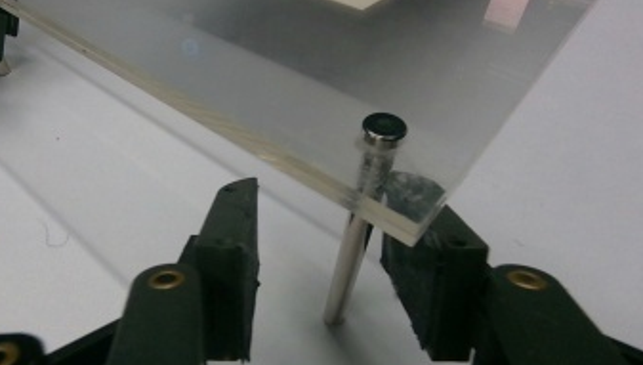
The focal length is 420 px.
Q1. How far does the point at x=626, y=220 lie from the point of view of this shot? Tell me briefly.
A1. Close to 13.9 centimeters.

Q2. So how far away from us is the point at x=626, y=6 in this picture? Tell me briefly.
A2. It's about 20.8 centimeters away.

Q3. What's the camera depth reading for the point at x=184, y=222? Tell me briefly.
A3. Depth: 14.4 centimeters.

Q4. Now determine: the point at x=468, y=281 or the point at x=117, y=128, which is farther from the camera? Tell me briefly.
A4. The point at x=117, y=128, it's more distant.

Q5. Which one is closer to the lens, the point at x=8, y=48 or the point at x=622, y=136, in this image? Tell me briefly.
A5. Looks like the point at x=622, y=136.

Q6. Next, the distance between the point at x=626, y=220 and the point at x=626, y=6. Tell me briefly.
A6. Roughly 12.6 centimeters.

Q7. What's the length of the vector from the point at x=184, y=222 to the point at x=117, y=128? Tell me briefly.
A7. About 6.3 centimeters.

